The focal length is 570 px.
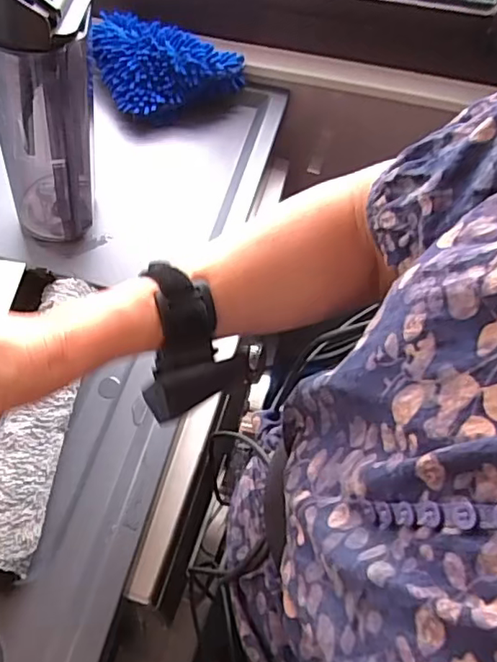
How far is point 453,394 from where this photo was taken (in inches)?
9.89

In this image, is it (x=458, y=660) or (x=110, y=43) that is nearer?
(x=458, y=660)

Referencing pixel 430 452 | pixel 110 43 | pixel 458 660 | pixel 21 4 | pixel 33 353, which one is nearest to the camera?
pixel 458 660

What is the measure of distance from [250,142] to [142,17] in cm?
23.0

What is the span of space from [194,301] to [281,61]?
1.716 ft

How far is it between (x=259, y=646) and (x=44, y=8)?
1.523 ft

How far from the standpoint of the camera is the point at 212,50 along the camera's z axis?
0.701 meters

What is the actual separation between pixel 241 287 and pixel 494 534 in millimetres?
200

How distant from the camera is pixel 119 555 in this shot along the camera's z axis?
42.9cm

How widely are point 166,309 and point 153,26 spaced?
1.730ft

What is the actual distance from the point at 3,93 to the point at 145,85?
0.957ft

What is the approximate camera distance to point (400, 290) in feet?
0.937

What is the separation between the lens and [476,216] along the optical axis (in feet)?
0.921

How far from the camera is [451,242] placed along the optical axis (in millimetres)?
282

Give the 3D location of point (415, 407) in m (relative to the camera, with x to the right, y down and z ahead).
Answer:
(0.067, 0.030, 0.263)

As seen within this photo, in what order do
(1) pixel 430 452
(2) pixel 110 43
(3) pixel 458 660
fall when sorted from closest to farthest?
(3) pixel 458 660 < (1) pixel 430 452 < (2) pixel 110 43

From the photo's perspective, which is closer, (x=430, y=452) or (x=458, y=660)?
(x=458, y=660)

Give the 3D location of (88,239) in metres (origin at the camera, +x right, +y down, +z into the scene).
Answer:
(-0.177, -0.102, 0.593)

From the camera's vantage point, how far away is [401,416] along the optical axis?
0.885 ft

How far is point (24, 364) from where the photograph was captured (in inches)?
12.16

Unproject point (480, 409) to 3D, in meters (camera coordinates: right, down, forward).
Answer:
(0.085, 0.028, 0.244)

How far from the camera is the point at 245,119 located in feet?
2.396

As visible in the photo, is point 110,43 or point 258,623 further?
point 110,43
